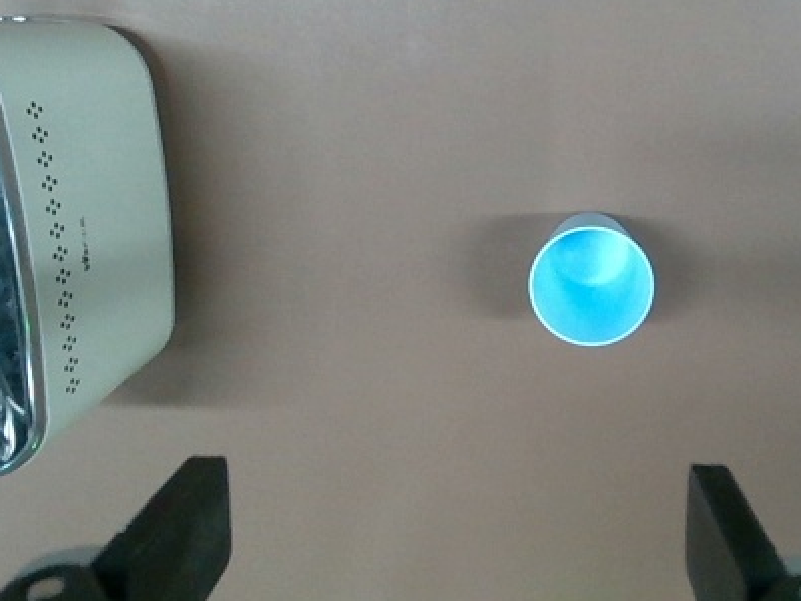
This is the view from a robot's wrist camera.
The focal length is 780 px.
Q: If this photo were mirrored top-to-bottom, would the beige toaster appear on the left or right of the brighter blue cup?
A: left
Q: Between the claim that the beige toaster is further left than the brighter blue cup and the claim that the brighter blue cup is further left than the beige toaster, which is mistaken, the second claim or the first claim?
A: the second claim
